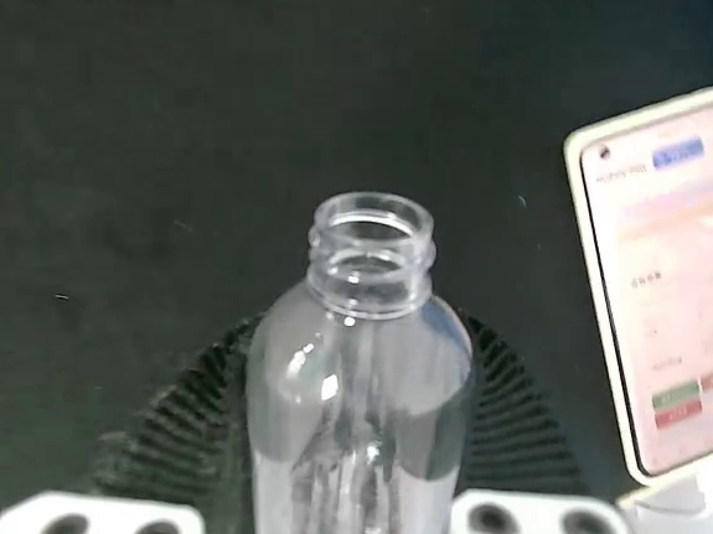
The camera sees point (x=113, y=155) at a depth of 198 millimeters.
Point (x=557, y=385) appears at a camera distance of 245 millimeters.
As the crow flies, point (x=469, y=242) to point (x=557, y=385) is 76 millimeters.
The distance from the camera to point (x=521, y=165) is 224 millimeters.
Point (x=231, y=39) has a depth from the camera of 198 millimeters.
